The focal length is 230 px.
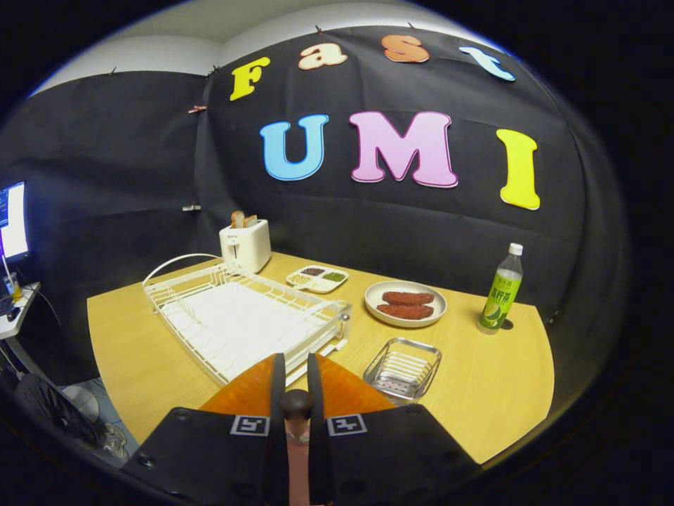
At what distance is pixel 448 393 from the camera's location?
25.2 centimetres

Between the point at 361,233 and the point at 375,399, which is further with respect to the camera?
the point at 361,233

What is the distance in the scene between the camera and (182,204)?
0.949 meters

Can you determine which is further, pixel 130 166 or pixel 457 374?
pixel 130 166

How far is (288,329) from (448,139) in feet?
2.464

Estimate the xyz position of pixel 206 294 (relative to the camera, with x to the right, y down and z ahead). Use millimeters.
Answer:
(-335, 122, 519)

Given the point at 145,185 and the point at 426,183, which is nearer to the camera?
the point at 426,183

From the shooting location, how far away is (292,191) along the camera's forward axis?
838 millimetres

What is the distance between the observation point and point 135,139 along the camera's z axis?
24.85 inches

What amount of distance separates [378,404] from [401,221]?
685 millimetres

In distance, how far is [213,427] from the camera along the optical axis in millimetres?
47

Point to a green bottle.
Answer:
(501, 292)

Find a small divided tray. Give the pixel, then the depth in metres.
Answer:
(316, 278), 0.642 metres

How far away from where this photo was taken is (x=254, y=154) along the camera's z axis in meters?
0.862

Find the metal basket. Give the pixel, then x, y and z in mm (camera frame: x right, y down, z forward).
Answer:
[403,369], at (103, 186, 281)

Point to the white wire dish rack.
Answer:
(236, 316)

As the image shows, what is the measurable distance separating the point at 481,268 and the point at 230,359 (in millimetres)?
738

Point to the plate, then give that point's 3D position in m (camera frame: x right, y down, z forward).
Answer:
(407,317), at (0.154, 0.153, 0.457)

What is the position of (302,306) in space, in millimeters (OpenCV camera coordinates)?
(-74, 138, 498)

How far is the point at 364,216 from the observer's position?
756 millimetres

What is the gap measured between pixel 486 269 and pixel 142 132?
1.575m

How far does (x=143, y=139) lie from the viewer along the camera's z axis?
0.668 metres

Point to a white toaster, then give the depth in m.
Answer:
(244,244), 0.634 m
